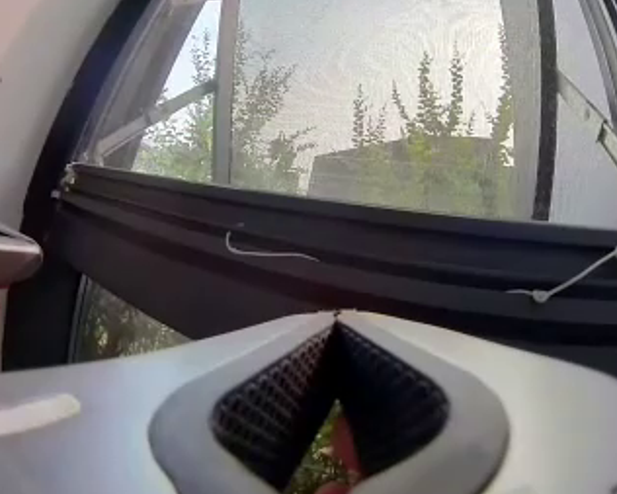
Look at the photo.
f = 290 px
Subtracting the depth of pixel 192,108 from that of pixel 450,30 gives -184 millimeters.
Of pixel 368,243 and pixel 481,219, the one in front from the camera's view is pixel 481,219.
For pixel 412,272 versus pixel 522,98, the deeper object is pixel 522,98.
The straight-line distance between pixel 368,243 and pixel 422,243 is 34 millimeters.
